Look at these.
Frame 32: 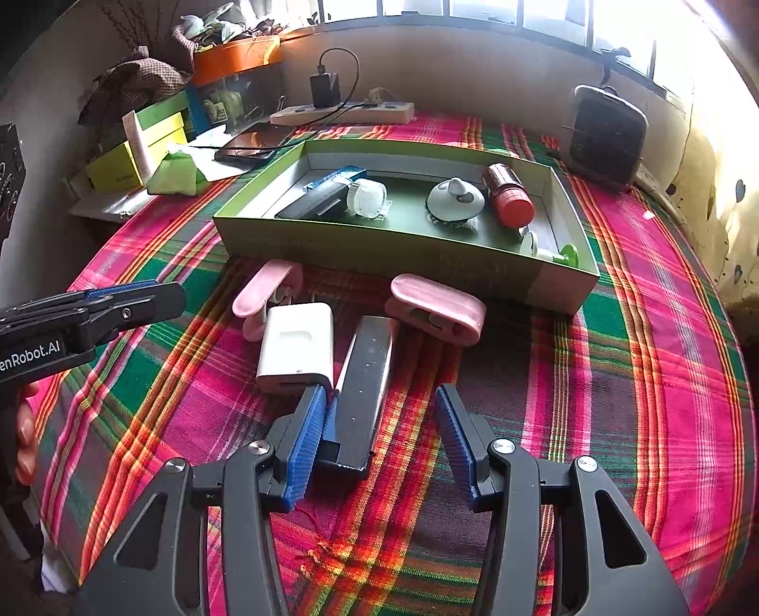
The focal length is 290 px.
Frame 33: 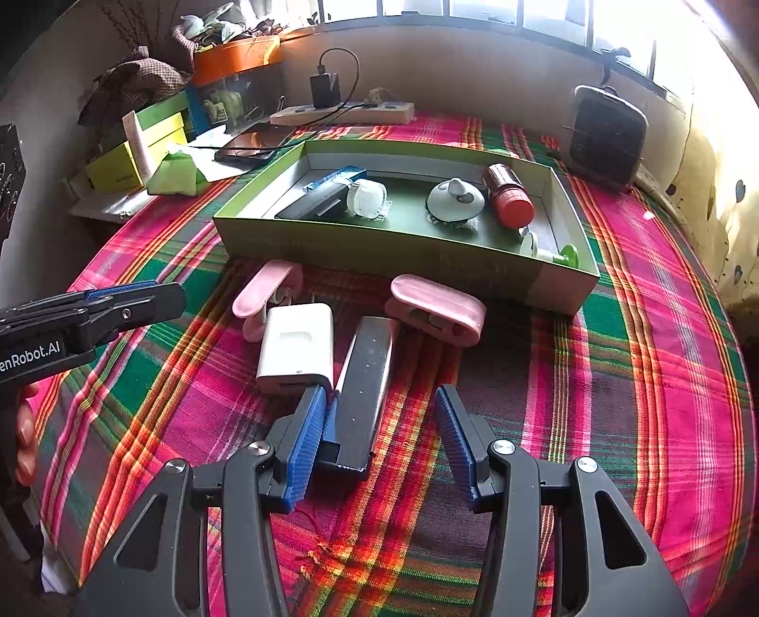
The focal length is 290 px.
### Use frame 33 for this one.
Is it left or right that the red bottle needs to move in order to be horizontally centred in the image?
left

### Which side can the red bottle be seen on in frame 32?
right

